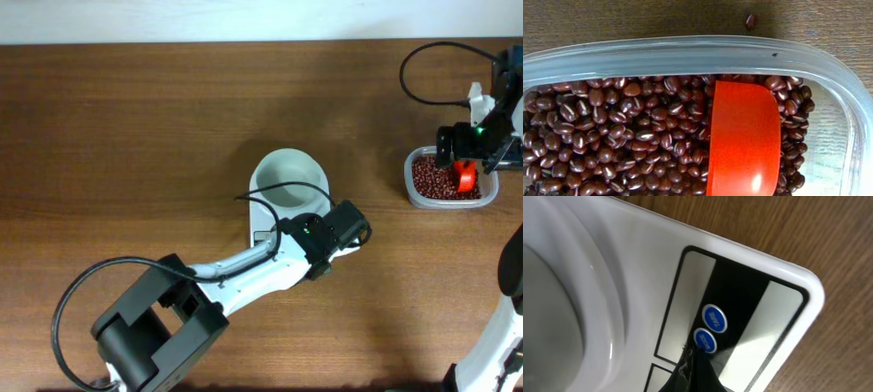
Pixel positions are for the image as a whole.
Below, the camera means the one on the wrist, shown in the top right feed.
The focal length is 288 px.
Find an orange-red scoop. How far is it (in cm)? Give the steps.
Pixel: (740, 139)
Endpoints: (708, 171), (777, 178)
Span in the image = √((777 - 708)² + (178 - 171)²) = 69 px
Real span ≈ 2.8 cm
Depth = focal length × real span / span in the image = 288 × 2.8 / 69 = 11.7 cm
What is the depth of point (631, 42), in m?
0.10
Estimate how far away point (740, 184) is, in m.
0.11
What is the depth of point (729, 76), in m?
0.12
